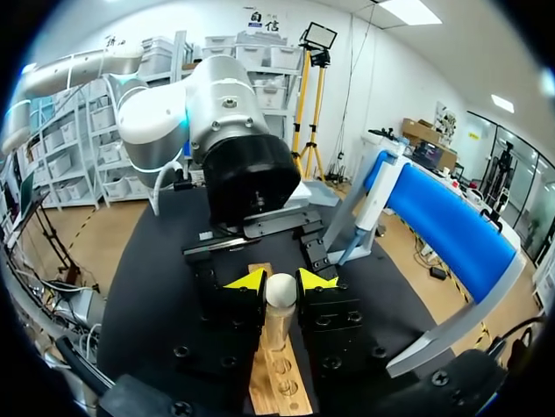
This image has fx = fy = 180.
whats closer to the camera the point at (233, 170) or the point at (371, 116)
=> the point at (233, 170)
For this image, determine the depth of the point at (247, 210).
=> 142 mm
How much is the distance from the point at (371, 116) to the point at (233, 170)?
=> 2943 mm
The point at (403, 297) closer than 500 mm to the lens?
=> yes
How far from the camera would you say the point at (177, 244) is?
=> 410 mm
How far away does the point at (156, 118) sit from the point where this was shot?
=> 168 mm
Camera distance of the point at (297, 353)?
=> 232 mm
If I drew a straight line from the point at (177, 244) to the point at (247, 210), how long would it be?
=> 363 mm
